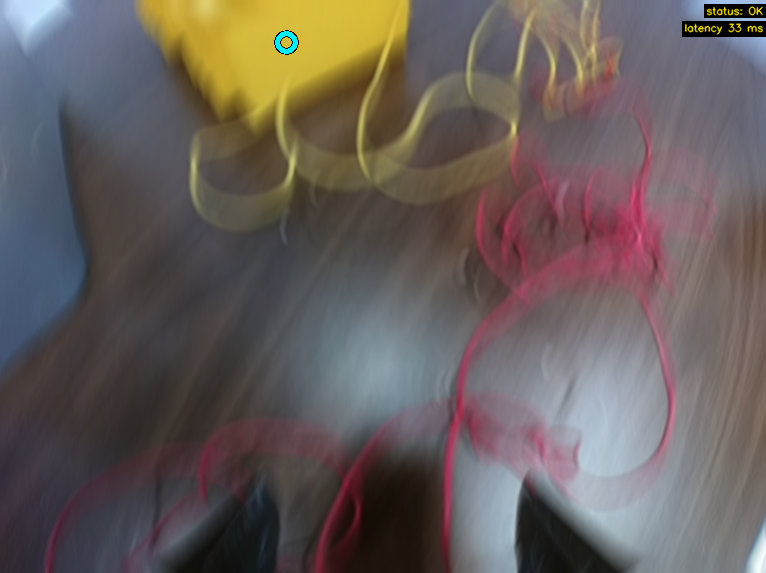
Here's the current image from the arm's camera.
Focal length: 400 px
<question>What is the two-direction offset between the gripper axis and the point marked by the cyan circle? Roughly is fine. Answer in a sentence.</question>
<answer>Move 5 cm left and 13 cm up.</answer>
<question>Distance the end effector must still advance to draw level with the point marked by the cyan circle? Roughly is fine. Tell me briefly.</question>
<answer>Approx. 12 cm.</answer>
